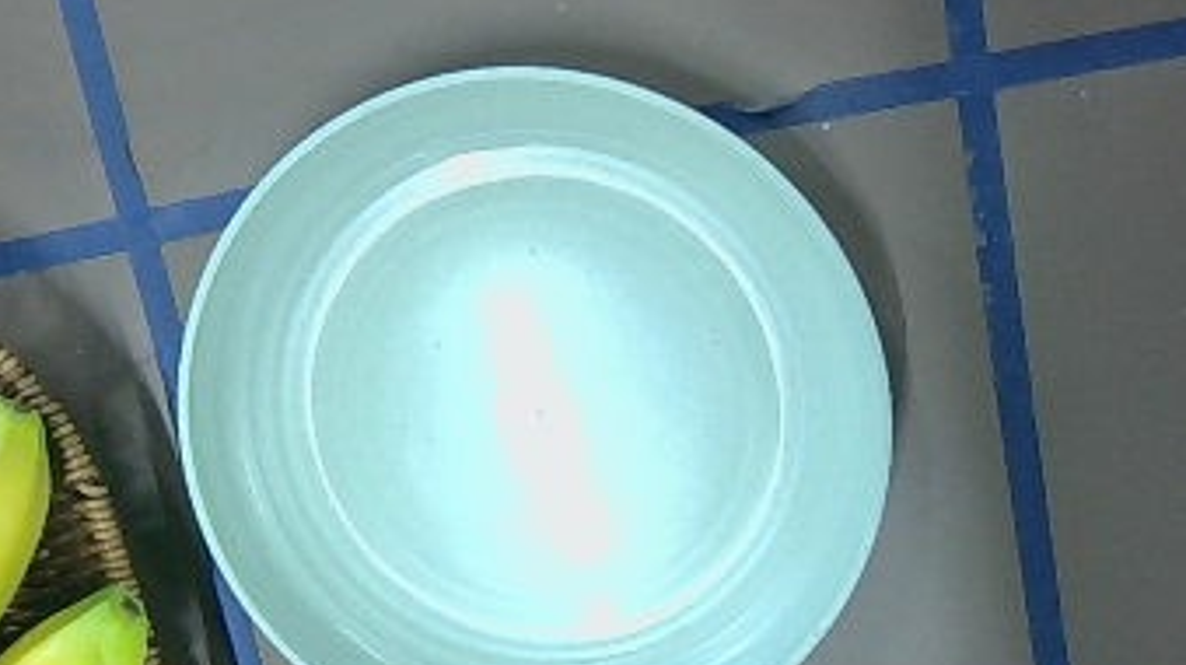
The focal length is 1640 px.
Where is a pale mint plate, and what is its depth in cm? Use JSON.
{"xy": [533, 379], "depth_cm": 46.0}
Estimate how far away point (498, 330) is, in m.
0.46
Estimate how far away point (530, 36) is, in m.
0.44
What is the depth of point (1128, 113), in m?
0.43
